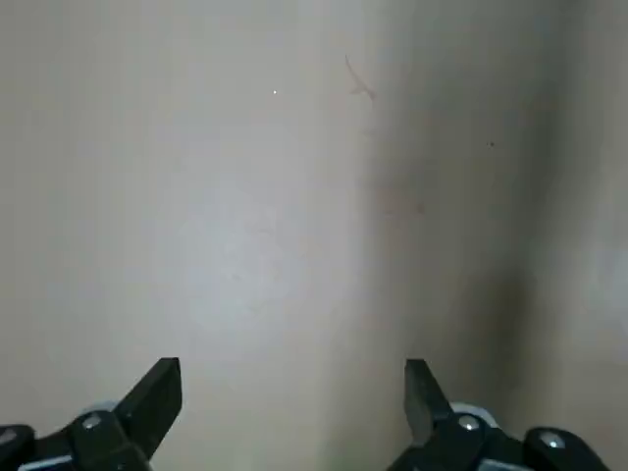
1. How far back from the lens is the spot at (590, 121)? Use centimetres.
The depth of the spot at (590, 121) is 56 cm.
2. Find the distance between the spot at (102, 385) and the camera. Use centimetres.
Measured from the camera, the spot at (102, 385) is 65 cm away.
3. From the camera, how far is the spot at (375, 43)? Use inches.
The estimated depth of the spot at (375, 43) from the camera is 22 in.
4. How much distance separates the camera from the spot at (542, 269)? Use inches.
The range from the camera to the spot at (542, 269) is 24 in.
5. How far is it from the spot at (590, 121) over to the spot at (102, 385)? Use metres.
The straight-line distance between the spot at (590, 121) and the spot at (102, 385) is 0.89 m.
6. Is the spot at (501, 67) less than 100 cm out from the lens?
Yes
